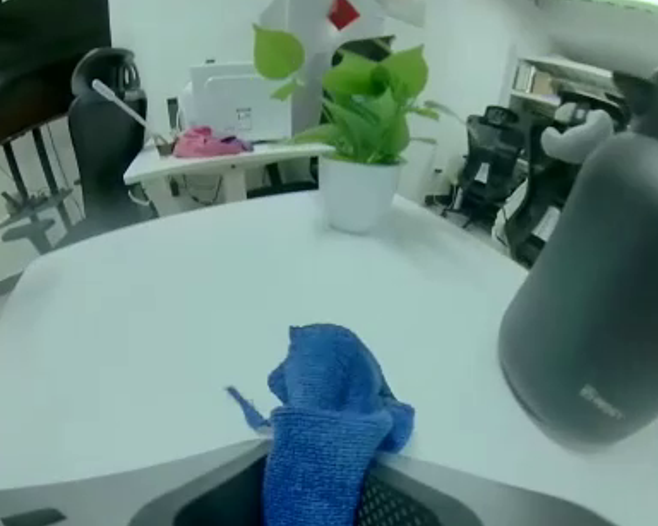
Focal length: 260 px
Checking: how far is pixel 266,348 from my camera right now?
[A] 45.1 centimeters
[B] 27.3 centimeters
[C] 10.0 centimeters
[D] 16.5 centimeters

[D] 16.5 centimeters

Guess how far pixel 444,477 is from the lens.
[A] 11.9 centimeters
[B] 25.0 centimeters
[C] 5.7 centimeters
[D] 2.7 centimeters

[C] 5.7 centimeters

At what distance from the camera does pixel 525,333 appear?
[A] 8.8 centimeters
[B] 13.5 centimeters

[B] 13.5 centimeters

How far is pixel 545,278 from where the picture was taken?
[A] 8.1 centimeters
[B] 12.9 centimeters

[B] 12.9 centimeters

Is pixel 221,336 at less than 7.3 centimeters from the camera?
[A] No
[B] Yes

[A] No

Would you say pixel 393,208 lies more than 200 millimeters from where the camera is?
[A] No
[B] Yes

[B] Yes

